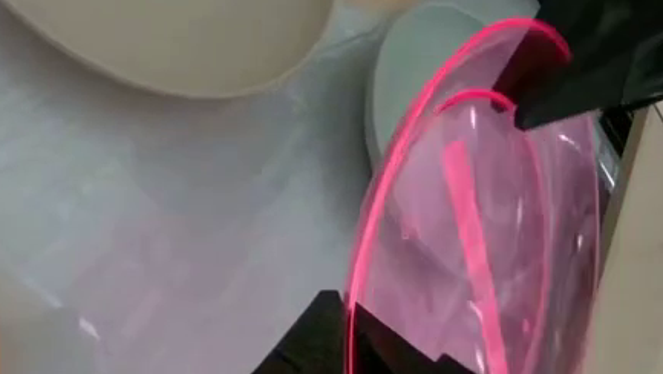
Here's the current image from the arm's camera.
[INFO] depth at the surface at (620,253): 39.3 cm
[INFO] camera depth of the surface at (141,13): 22.8 cm
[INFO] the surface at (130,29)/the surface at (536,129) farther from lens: The surface at (130,29)
